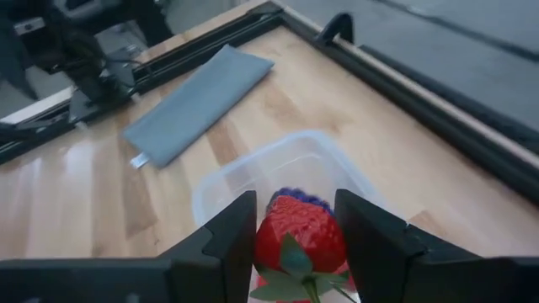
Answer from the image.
The forward distance from the fingertips along the gripper's pointing direction to the flat grey lid is 33.2 centimeters.
